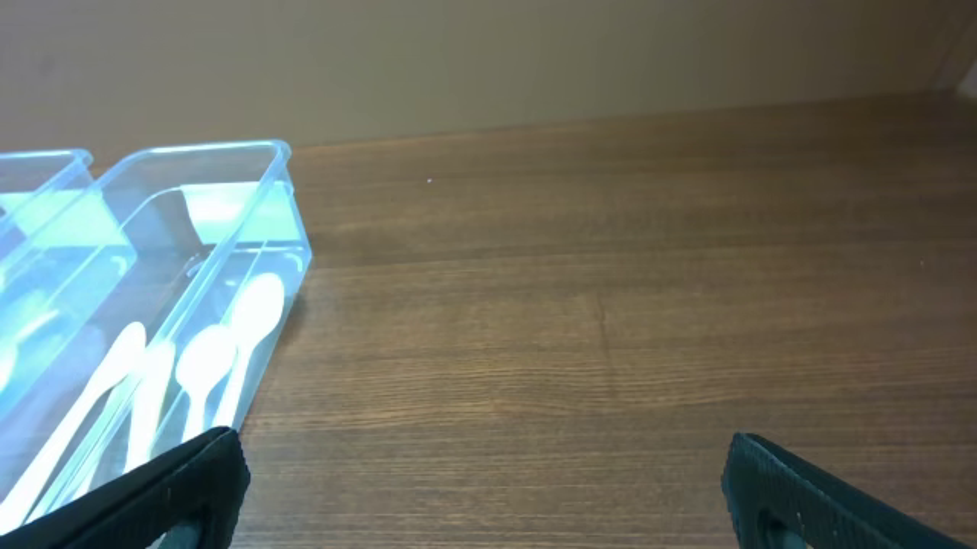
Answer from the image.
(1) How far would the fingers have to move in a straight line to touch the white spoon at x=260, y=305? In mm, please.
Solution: about 308 mm
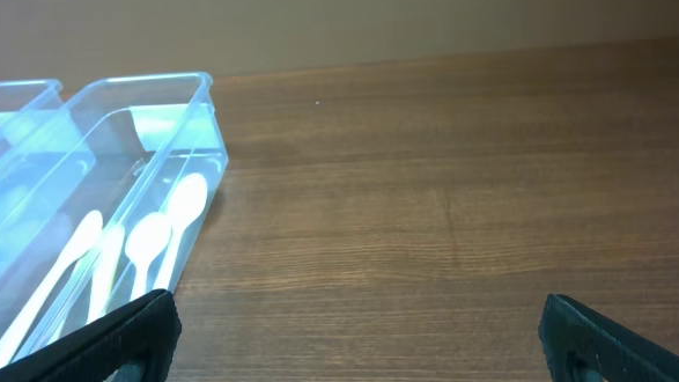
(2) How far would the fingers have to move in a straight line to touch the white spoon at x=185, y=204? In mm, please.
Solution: about 306 mm
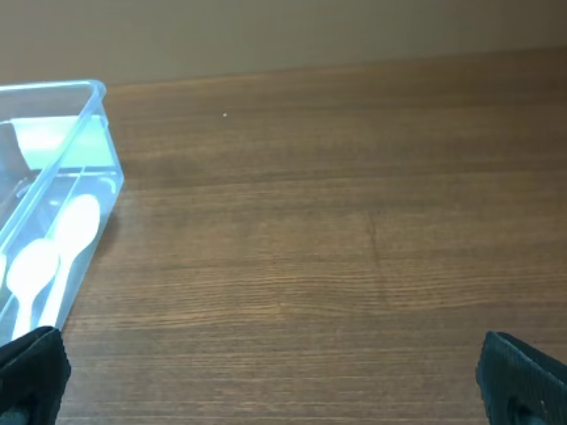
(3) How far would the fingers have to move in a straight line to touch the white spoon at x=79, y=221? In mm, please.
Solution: about 310 mm
